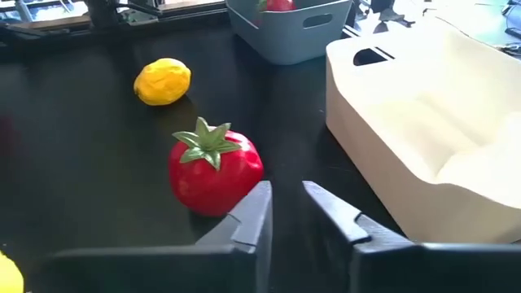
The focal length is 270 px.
* **lateral correction for the white basket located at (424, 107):** right: 168 millimetres
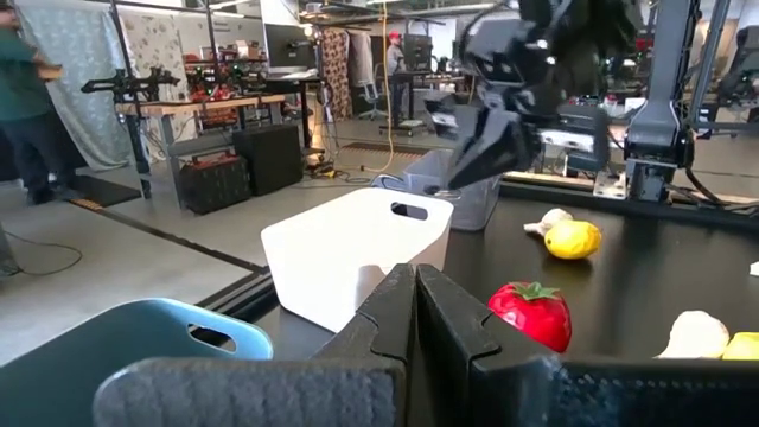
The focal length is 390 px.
* **lateral correction for the red tomato:** right: 104 millimetres
